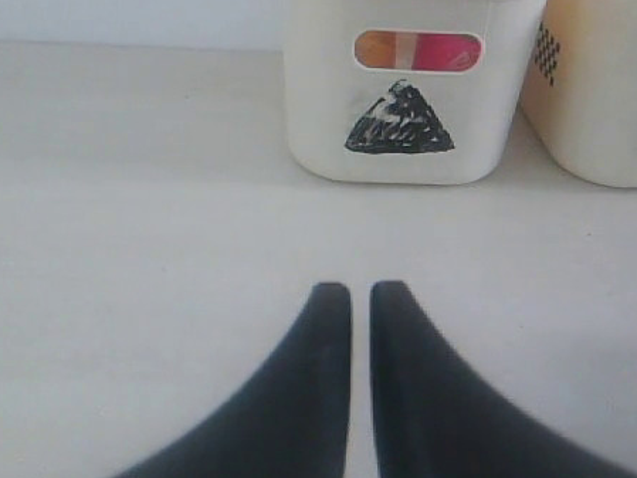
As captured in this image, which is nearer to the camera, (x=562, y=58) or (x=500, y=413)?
(x=500, y=413)

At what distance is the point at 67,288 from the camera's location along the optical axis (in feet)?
1.262

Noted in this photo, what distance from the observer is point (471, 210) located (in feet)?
1.487

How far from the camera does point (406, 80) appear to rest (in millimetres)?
406

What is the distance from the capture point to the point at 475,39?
1.323 ft

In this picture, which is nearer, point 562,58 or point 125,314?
point 125,314

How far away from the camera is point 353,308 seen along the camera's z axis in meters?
0.103

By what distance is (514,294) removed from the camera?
39.1cm

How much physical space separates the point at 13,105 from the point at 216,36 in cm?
18.8

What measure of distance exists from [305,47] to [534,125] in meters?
0.216

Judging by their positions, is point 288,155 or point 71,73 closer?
point 288,155

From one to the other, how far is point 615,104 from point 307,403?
1.351 feet

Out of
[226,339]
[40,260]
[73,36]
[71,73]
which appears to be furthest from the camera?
[73,36]

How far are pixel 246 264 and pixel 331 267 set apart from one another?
0.159ft

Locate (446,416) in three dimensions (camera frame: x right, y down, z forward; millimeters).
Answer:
(13, 18, 74)

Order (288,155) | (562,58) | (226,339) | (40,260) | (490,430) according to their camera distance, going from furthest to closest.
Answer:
(288,155) → (562,58) → (40,260) → (226,339) → (490,430)

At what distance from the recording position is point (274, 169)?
48.4 centimetres

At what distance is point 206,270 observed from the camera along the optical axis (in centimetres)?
39.9

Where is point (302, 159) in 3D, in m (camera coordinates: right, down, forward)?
(-0.011, -0.053, 0.468)

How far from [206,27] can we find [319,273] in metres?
0.333

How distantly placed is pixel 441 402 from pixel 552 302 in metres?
0.332

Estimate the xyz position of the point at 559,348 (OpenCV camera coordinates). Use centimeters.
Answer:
(12.4, 5.6, 36.1)

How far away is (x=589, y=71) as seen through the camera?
425mm
